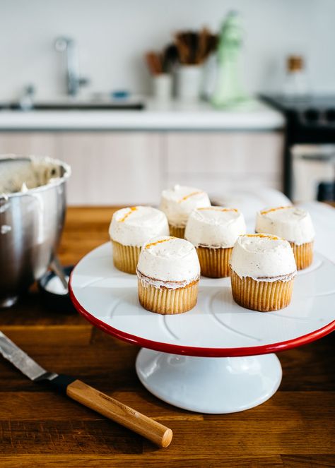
### What's the depth of the spot at pixel (259, 151) in this frame? Measure in mm. Just the number.
2216

### Depth ordering question: the spot at pixel (59, 141) in front of the spot at pixel (165, 320) relative to the camera? (Y/N)
N

### Need to know if the cupcake paper liner near (261, 293) is further from the camera than the green stand mixer. (Y/N)
N

### Compute the depth of the frosted cupcake near (262, 272) in camera coordinates. Measure in mm. Just the number.
848

### Figure out whether the white frosting swirl near (263, 258) or the spot at pixel (309, 46) is nearer the camera.
white frosting swirl near (263, 258)

